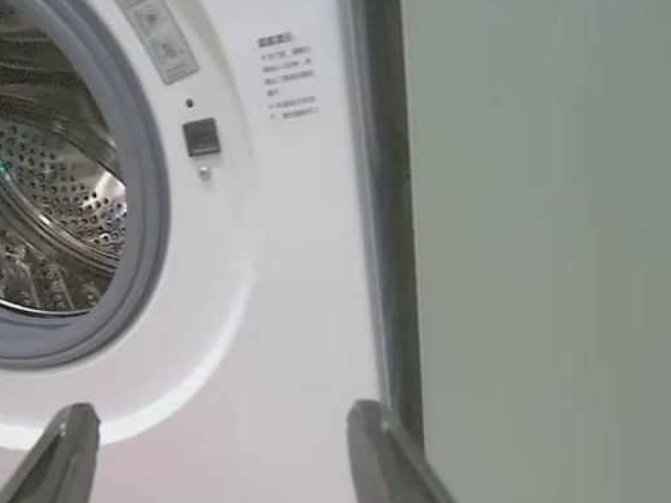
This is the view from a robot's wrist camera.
The camera is separated from the point at x=502, y=88 by 41 centimeters.
A string stretched from the point at x=383, y=17 to the point at x=302, y=168 would measure 10 centimeters.
Measured from the camera, the closer of the point at x=85, y=352 and the point at x=302, y=168 is the point at x=302, y=168.
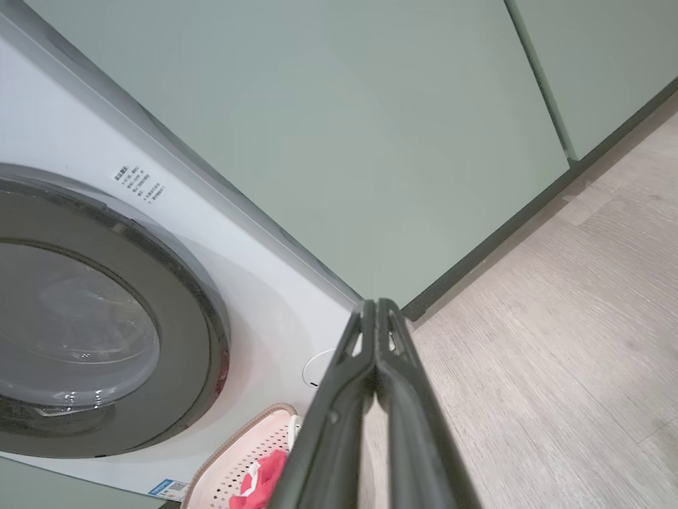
The camera is separated from the point at x=187, y=265 by 47 centimeters.
A string stretched from the point at x=530, y=427 to the point at x=662, y=284 would measure 27 centimeters.
Measured from the camera, the closer of the point at x=582, y=471 and the point at x=662, y=284 is the point at x=582, y=471.
